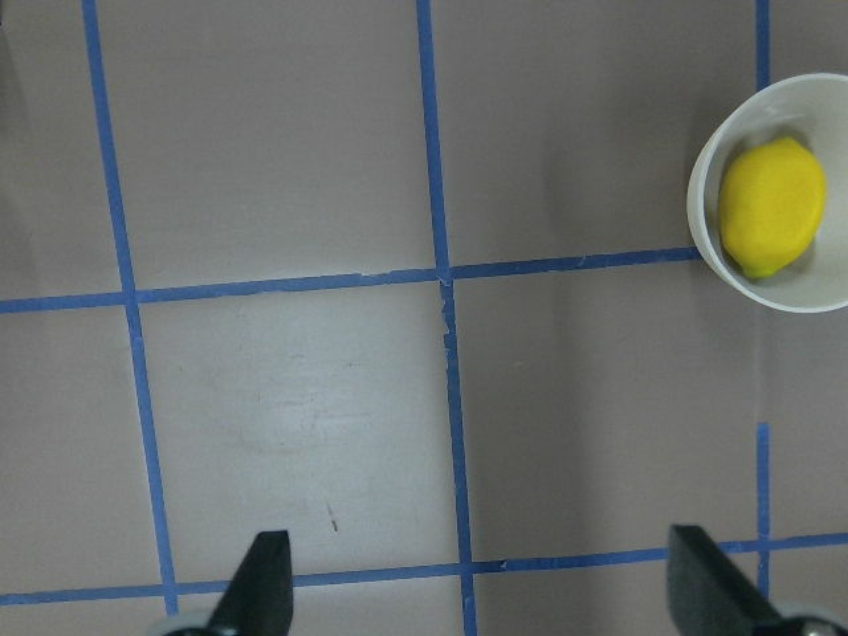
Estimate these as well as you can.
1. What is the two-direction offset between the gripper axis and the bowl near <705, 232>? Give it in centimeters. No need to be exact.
17 centimeters right, then 9 centimeters up
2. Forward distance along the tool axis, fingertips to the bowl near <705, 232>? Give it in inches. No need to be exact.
approximately 10 inches
